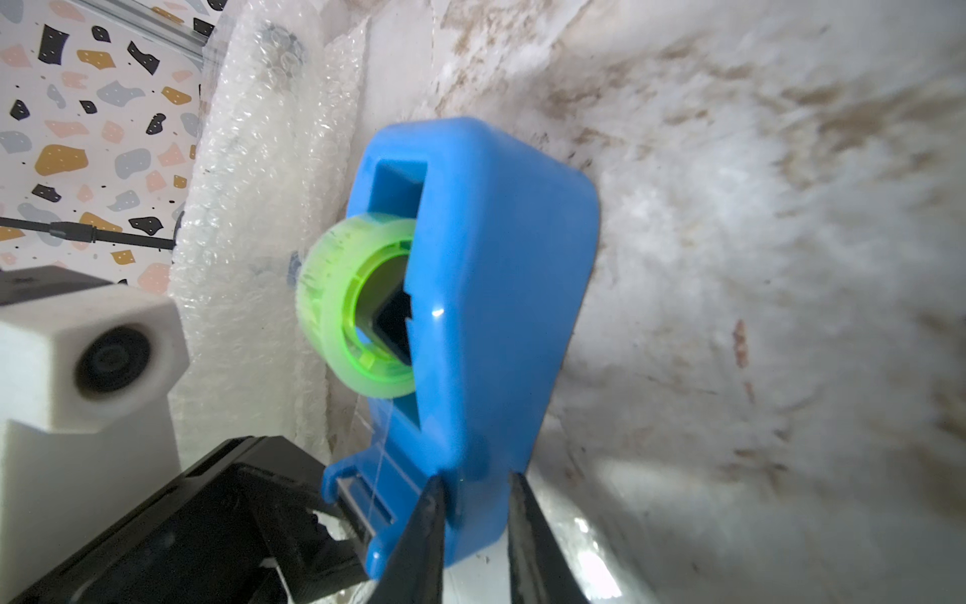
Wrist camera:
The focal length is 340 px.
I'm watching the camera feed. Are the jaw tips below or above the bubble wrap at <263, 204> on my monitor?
Below
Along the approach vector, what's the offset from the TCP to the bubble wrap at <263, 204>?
About 12.6cm
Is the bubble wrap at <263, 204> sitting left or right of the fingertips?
Left
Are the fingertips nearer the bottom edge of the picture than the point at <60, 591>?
No
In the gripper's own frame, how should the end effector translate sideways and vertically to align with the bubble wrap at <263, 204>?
Left by 11.9cm and up by 4.8cm
